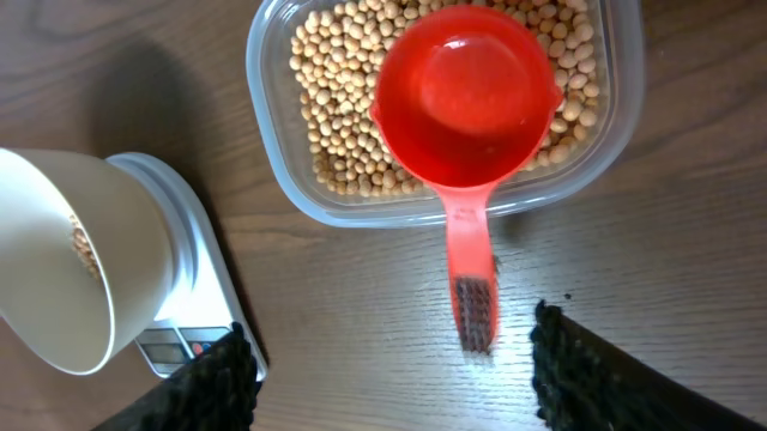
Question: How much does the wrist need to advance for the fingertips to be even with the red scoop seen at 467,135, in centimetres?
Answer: Around 8.8 centimetres.

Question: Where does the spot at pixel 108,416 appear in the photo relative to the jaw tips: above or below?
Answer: Below.

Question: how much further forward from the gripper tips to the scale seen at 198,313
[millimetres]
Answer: Around 195 millimetres.

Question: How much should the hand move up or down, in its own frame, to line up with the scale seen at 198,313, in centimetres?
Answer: 14.6 centimetres down.

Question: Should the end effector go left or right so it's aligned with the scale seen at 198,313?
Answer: Left.

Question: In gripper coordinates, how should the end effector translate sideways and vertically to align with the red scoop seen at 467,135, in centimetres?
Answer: 3.6 centimetres to the right, then 3.4 centimetres up.

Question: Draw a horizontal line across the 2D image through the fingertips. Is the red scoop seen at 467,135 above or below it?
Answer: Above.

